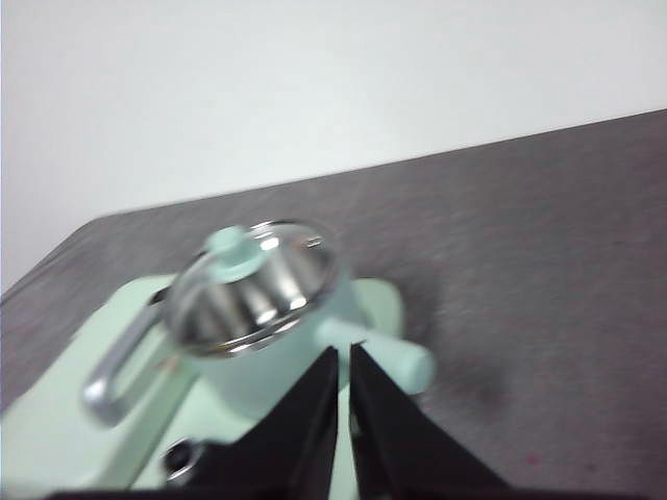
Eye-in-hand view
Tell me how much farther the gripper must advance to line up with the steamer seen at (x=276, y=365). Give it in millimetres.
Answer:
about 181 millimetres
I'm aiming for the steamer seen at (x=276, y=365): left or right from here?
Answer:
left
